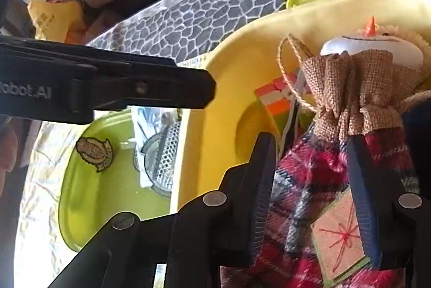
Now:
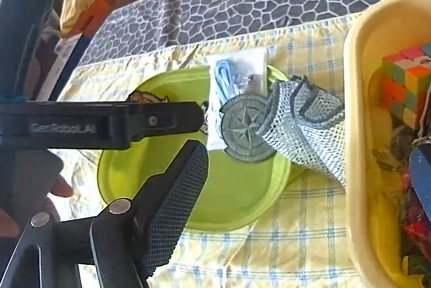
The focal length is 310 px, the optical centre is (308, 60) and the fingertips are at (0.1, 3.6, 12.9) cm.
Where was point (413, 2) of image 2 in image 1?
[265, 28]
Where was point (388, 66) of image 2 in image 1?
[259, 100]
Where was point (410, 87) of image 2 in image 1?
[274, 125]
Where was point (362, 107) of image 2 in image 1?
[187, 165]
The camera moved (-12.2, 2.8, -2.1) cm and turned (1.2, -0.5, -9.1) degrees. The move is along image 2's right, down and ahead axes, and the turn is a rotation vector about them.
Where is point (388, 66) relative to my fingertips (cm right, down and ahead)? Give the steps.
In image 1: (259, 100)
Lens distortion: small
With the camera's turn undone = (259, 100) rotated by (-1.2, 0.5, 9.1) degrees = (255, 98)
Disparity in x = 255 - 388 = -133 px
Pixels from centre = 255 - 308 = -53 px
Depth = (focal length × move right - pixels from centre × move ahead) / disparity = (310 × (-12.2) - (-53) × (-2.1)) / (-133) = (-3782 - 111.3) / (-133) = -3893.3 / (-133) = 29.3 cm
Right of the camera ≈ 7.7 cm
Down from the camera ≈ 0.6 cm
Offset = (right, down, depth) - fingertips = (7.7, 0.6, 29.3) - (0.1, 3.6, 12.9) = (7.6, -3.0, 16.4) cm
Between the fingers? no
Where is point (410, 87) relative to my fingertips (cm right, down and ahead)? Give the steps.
In image 1: (274, 125)
Lens distortion: small
With the camera's turn undone = (274, 125) rotated by (-1.2, 0.5, 9.1) degrees = (266, 126)
Disparity in x = 266 - 410 = -144 px
Pixels from centre = 266 - 308 = -42 px
Depth = (focal length × move right - pixels from centre × move ahead) / disparity = (310 × (-12.2) - (-42) × (-2.1)) / (-144) = (-3782 - 88.2) / (-144) = -3870.2 / (-144) = 26.9 cm
Right of the camera ≈ 9.2 cm
Down from the camera ≈ 2.4 cm
Offset = (right, down, depth) - fingertips = (9.2, 2.4, 26.9) - (0.1, 3.6, 12.9) = (9.1, -1.2, 14.0) cm
Between the fingers? no
